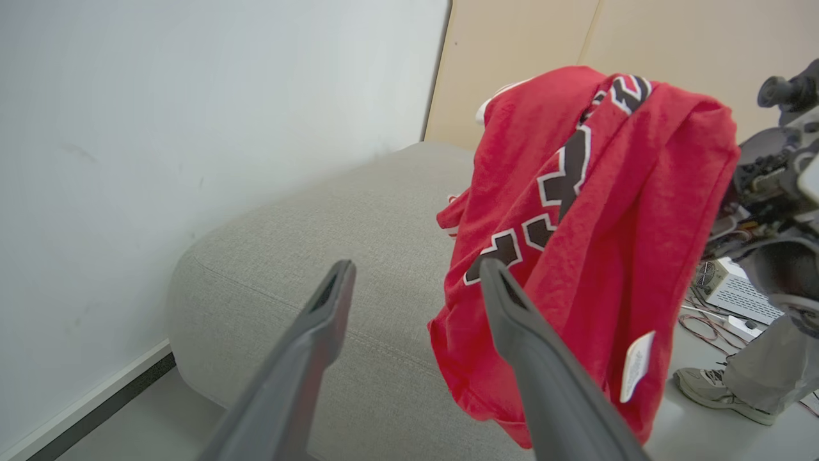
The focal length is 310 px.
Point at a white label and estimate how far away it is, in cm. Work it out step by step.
Position in the image: (638, 354)
Opposite edges: (629, 399), (642, 335)
Size in pixels = √((642 - 629)² + (399 - 335)²) = 65 px
True size ≈ 3.5 cm
Depth = focal length × true size / size in pixels = 310 × 3.5 / 65 = 16.7 cm
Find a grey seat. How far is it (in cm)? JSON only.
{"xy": [359, 218], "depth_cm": 50.8}
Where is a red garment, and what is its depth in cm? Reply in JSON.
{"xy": [649, 159], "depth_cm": 15.9}
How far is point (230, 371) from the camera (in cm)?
40.7
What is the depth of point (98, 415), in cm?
48.0
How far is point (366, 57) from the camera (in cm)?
89.9
